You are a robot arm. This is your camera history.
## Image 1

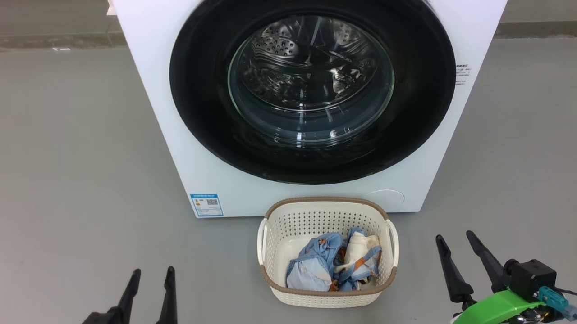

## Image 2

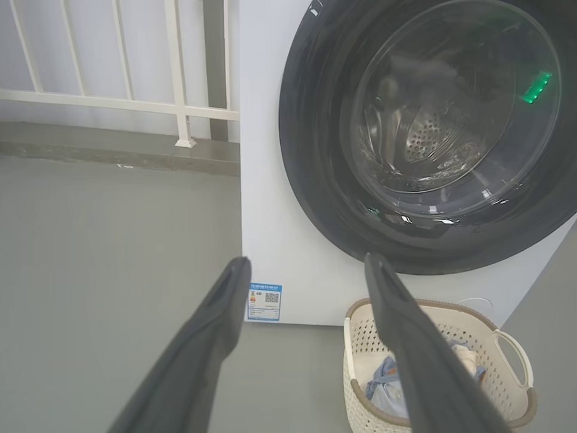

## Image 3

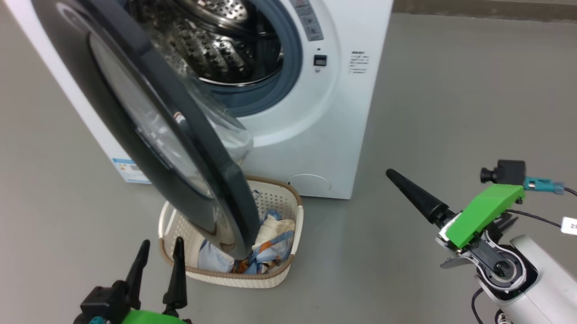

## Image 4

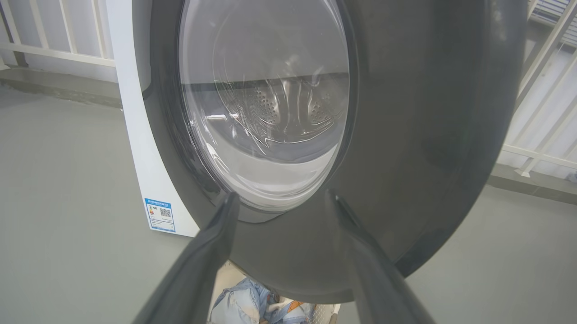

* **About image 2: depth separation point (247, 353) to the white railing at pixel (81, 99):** 56.8 cm.
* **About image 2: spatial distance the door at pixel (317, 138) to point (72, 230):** 81.4 cm.
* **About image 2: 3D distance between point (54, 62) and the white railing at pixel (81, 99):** 14.0 cm.
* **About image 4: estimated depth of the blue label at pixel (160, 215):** 56.0 cm.
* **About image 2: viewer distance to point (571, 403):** 51.7 cm.
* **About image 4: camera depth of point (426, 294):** 58.8 cm.
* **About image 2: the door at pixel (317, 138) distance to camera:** 38.8 cm.
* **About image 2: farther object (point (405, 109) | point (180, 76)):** Point (180, 76).
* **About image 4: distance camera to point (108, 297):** 45.7 cm.
